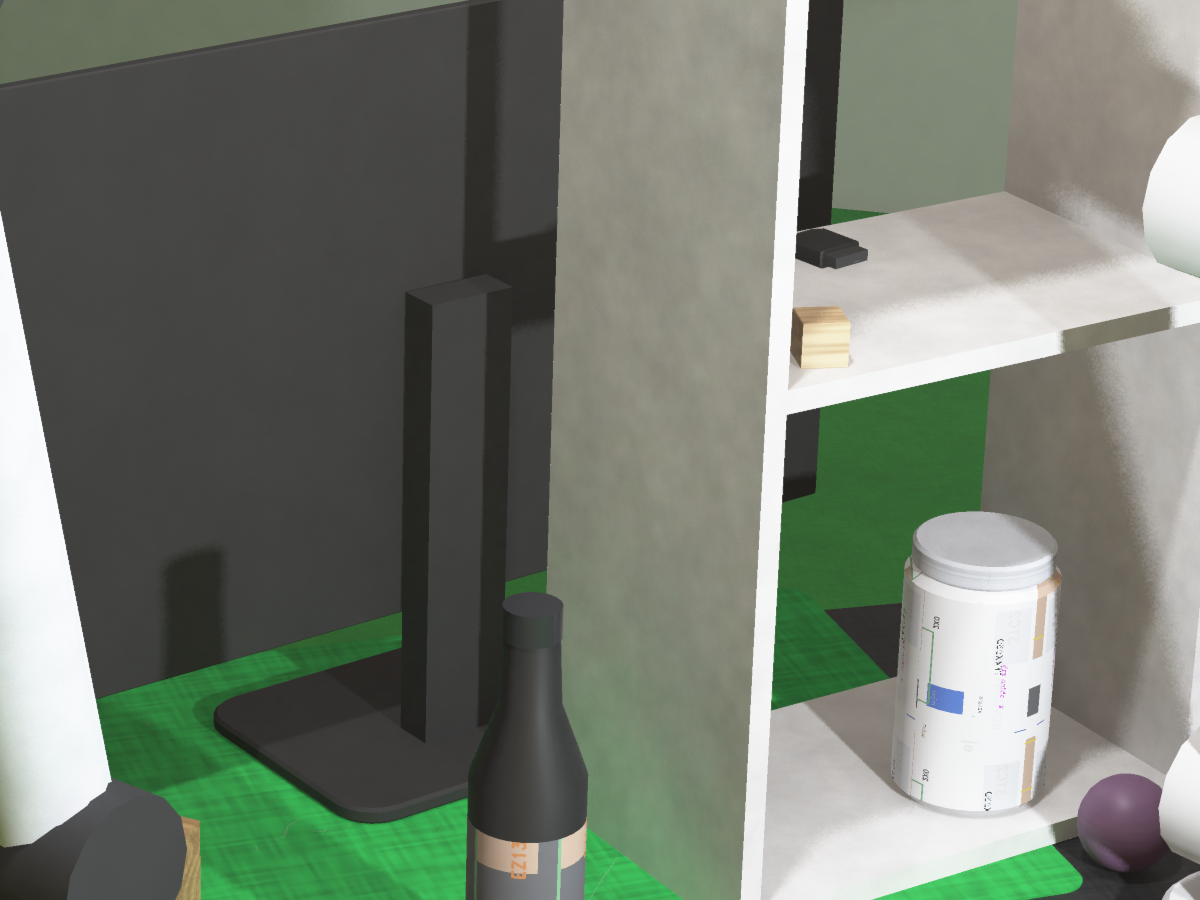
Taking depth into account, what's the distance between the bottle at (528,770) and the ball at (1122,823)?
(a) 0.4m
(b) 1.4m
(c) 0.7m
(d) 0.2m
(a)
what depth is the bottle at (528,770) at
(a) 4.1m
(b) 2.8m
(c) 1.9m
(d) 6.0m
(c)
How far from the camera would you say the monitor at (317,364) is?
(a) 2.2m
(b) 4.2m
(a)
how far is it the block at (820,337) to the surface at (485,533)
(a) 0.2m
(b) 0.3m
(b)
how far away is the surface at (8,191) from the camera in this shot
(a) 2.0m
(b) 3.1m
(c) 4.8m
(d) 1.3m
(a)
How far is the surface at (8,191) to the monitor at (317,364)?
(a) 0.2m
(b) 0.4m
(c) 0.9m
(d) 1.7m
(a)
